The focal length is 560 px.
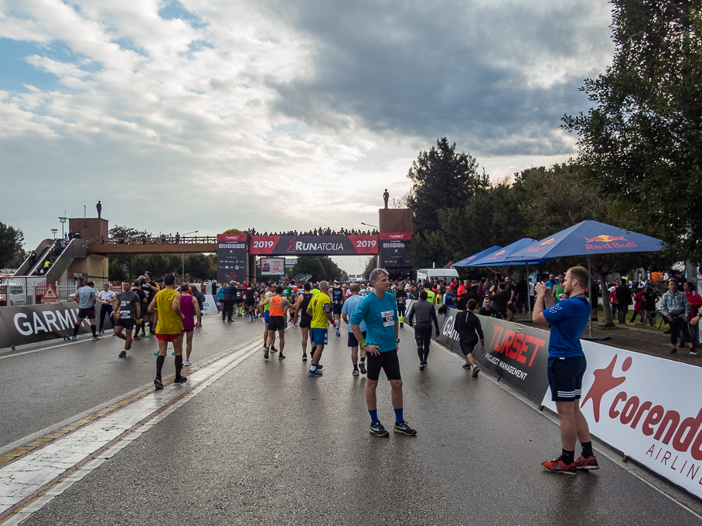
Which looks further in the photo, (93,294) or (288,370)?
(93,294)

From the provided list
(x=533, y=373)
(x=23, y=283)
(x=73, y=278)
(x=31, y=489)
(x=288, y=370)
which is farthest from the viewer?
(x=73, y=278)

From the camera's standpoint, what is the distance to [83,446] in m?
5.36

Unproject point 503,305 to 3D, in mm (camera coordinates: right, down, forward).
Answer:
(4625, 1287, 16994)

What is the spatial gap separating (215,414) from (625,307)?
61.3ft

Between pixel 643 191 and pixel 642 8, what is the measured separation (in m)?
5.20

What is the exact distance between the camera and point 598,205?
21.0 meters

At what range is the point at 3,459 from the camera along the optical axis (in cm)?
502

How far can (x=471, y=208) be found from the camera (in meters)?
36.1

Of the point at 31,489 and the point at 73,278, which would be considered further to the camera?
the point at 73,278

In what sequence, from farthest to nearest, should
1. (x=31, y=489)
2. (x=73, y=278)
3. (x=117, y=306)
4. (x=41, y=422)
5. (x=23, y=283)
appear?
(x=73, y=278), (x=23, y=283), (x=117, y=306), (x=41, y=422), (x=31, y=489)

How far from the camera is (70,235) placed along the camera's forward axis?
172 ft

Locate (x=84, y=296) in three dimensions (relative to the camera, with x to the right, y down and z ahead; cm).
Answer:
(-748, 96, 1599)

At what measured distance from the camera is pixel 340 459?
16.4 feet

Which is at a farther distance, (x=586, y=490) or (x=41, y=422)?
(x=41, y=422)

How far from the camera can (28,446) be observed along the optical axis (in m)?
5.40

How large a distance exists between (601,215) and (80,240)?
4605cm

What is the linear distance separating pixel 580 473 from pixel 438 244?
50875 mm

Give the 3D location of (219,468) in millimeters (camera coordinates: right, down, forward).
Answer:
(-1092, 1716, 4728)

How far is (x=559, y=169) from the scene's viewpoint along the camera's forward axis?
28075 mm

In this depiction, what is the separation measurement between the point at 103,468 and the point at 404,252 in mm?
49805

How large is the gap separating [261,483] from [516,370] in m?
5.45

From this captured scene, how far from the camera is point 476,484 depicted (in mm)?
4342
